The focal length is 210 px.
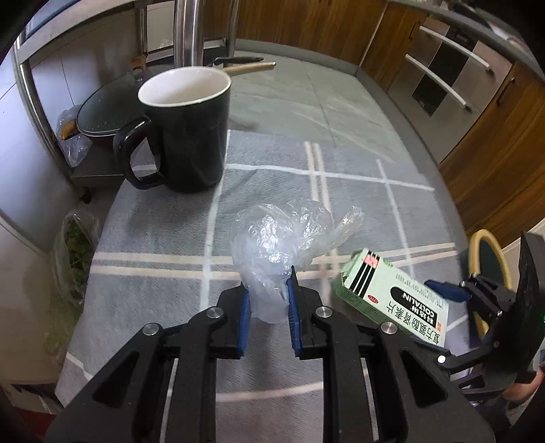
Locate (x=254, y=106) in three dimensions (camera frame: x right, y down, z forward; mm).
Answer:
(-59, -445, 713)

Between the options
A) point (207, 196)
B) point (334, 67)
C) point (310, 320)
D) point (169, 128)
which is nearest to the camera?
point (310, 320)

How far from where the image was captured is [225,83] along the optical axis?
14.4 cm

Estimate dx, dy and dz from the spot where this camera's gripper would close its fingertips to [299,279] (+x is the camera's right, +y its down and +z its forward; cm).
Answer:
(2.9, 2.0, 6.5)

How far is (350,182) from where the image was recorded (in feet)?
0.888

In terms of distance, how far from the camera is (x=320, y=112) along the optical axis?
2.573 ft

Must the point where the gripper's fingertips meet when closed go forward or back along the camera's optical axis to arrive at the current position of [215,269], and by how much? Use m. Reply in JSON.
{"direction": "forward", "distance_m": 0.052}

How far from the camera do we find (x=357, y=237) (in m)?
0.230

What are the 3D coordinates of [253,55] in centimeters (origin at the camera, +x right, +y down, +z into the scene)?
(-11.2, -112.0, 106.1)

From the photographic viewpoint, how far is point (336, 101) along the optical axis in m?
0.888

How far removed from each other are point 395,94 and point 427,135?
366 mm

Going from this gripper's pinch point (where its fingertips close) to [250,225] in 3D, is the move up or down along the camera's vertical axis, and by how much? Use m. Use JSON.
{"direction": "up", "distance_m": 0.034}

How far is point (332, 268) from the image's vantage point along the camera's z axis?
207 mm

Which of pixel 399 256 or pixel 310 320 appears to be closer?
pixel 310 320

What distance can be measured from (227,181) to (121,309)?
0.578ft

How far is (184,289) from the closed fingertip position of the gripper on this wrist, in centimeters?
8.7

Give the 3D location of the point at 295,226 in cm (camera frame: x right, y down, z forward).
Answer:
(1.4, 0.2, 11.2)

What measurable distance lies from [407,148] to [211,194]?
3.296ft

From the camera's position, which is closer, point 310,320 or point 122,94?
point 310,320

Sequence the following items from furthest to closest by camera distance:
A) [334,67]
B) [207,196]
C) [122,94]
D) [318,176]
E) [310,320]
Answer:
[334,67] → [122,94] → [318,176] → [207,196] → [310,320]

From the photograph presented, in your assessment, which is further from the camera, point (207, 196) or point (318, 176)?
point (318, 176)

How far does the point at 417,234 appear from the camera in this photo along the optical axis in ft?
0.826

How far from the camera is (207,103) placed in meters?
0.130

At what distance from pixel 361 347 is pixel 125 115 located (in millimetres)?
431

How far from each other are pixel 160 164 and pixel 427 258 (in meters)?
0.354

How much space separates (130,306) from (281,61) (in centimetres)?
147.2

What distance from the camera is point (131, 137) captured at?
0.392ft
